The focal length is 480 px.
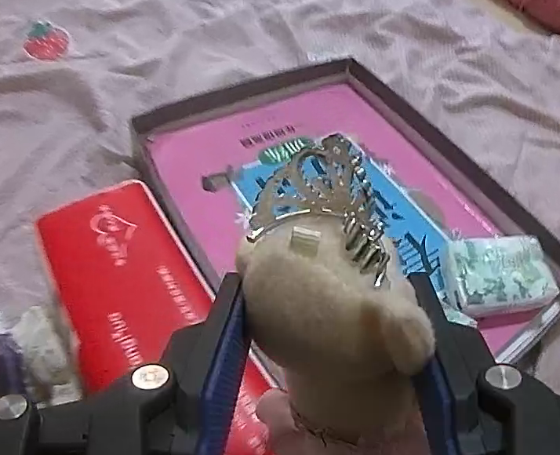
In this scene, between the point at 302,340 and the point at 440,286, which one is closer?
the point at 302,340

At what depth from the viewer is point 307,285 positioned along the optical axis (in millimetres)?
99

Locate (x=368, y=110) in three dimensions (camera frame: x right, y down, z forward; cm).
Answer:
(8.3, -11.0, 43.8)

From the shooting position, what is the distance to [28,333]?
0.773ft

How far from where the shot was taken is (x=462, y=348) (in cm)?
8.9

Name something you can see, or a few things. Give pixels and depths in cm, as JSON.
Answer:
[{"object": "open shallow box", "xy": [257, 100], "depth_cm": 42.4}, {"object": "silver tiara comb", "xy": [336, 194], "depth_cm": 10.4}, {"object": "purple sheet", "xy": [100, 17], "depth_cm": 50.6}, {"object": "little beige plush bear", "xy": [336, 315], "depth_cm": 9.5}, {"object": "pale green tissue pack", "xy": [500, 268], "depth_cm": 30.9}, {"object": "red box", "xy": [147, 315], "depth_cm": 21.3}]

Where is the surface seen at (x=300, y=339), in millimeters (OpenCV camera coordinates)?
(4, 24, 100)

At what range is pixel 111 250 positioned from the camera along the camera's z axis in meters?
0.232

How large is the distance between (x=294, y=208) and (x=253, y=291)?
0.021m

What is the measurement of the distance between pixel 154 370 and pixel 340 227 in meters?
0.048

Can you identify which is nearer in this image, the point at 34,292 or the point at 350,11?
the point at 34,292

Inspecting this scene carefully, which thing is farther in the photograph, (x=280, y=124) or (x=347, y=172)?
(x=280, y=124)

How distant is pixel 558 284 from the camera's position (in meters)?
0.318

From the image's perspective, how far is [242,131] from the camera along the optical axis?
15.96 inches

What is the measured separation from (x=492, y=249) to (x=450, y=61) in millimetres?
269

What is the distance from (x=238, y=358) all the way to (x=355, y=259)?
0.033 m

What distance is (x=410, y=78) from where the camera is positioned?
0.453 meters

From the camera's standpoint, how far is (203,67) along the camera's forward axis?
1.521ft
